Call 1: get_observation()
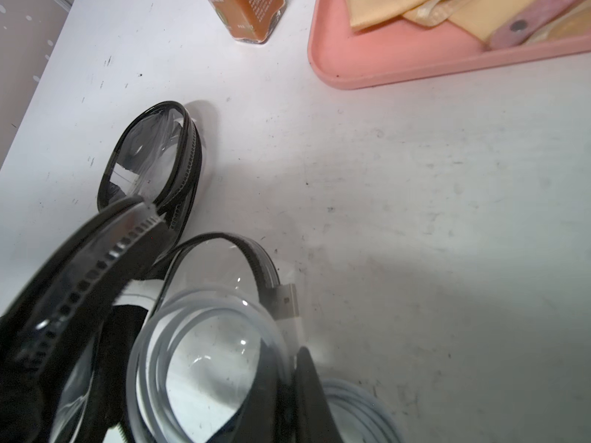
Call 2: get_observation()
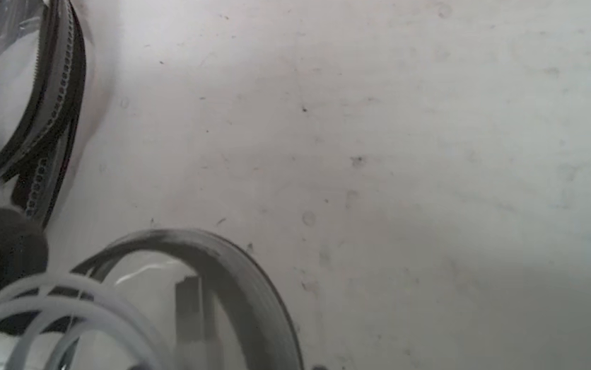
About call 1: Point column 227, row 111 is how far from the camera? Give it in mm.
about 205 mm
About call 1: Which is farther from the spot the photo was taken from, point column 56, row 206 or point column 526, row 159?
point column 56, row 206
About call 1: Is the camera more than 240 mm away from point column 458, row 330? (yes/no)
no
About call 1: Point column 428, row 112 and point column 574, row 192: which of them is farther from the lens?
point column 428, row 112
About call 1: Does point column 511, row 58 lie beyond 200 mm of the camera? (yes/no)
no
